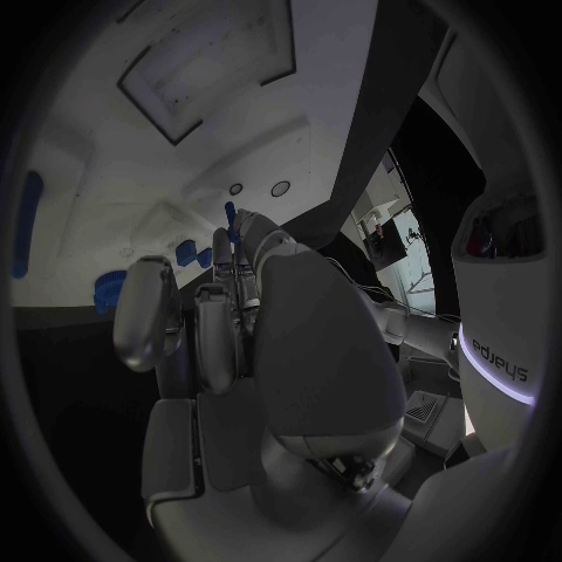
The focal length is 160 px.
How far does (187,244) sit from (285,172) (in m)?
0.116

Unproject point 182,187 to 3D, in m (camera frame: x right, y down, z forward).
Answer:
(-0.072, -0.056, 0.099)

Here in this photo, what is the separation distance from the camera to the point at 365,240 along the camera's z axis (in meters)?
1.576

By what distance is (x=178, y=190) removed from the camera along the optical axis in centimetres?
9.8

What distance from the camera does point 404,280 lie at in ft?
8.440

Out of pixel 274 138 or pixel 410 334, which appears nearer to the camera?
pixel 274 138

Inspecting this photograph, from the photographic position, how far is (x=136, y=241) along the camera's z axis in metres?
0.109

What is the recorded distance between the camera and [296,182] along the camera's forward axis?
15.8 centimetres

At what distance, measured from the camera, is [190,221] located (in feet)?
0.438

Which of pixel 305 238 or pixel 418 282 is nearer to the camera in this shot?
pixel 305 238

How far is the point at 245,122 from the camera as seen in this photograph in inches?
3.13

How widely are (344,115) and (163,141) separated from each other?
0.140 m

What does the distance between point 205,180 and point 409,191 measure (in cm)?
127.1

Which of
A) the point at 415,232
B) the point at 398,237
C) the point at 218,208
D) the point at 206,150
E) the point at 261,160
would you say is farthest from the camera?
the point at 415,232

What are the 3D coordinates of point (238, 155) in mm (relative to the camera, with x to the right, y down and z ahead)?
(-28, -73, 98)

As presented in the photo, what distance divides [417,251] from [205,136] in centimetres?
355.4

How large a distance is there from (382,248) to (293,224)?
1.625 metres

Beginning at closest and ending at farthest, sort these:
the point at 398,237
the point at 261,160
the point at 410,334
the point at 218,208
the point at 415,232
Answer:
the point at 261,160 → the point at 218,208 → the point at 410,334 → the point at 398,237 → the point at 415,232

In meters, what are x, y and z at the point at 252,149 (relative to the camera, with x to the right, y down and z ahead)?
(-0.018, -0.076, 0.098)

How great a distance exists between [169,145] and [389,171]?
10.525 feet

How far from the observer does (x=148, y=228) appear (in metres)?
0.108

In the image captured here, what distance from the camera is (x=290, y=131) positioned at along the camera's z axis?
98mm

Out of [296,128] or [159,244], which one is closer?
[296,128]
